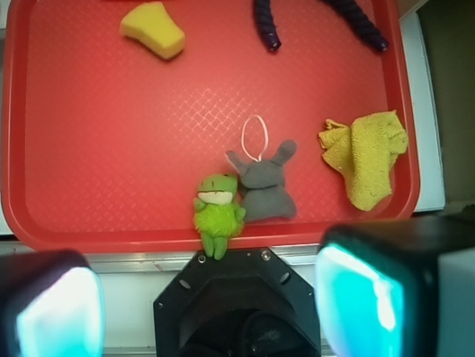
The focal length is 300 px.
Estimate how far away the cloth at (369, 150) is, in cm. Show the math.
True size ≈ 7.9 cm
Edge pixels: (337, 172), (404, 129)
Size in pixels = √((404 − 337)² + (172 − 129)²) = 80 px
Depth = focal length × true size ÷ size in pixels = 300 × 7.9 ÷ 80 = 29.6 cm
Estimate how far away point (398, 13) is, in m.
0.31
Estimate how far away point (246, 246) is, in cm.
27.5
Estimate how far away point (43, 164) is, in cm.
29.8
